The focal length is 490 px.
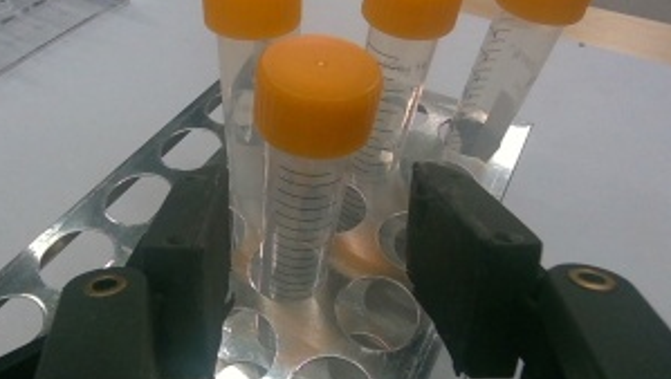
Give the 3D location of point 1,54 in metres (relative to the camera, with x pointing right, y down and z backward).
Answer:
(-0.213, -0.087, -0.293)

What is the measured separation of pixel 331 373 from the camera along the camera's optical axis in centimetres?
10.0

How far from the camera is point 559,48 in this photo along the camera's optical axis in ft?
1.103

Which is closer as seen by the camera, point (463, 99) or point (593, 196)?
point (463, 99)

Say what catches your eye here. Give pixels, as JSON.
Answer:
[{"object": "metal rack", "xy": [146, 202]}]

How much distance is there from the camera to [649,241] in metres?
0.230

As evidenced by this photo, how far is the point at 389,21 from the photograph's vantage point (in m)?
0.108

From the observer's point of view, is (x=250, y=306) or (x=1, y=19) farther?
(x=1, y=19)

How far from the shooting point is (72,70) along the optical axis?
291 millimetres

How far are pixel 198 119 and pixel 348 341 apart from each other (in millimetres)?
87

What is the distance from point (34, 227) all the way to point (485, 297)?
8.21 inches

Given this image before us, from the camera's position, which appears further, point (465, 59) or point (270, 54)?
point (465, 59)

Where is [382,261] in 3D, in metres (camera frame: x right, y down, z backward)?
(0.011, 0.018, -0.120)

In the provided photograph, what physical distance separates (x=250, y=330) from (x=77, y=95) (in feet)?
0.762

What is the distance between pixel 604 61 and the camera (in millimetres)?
327

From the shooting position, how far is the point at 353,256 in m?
0.121

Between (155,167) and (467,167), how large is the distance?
0.299ft

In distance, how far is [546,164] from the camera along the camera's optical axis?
0.850 feet
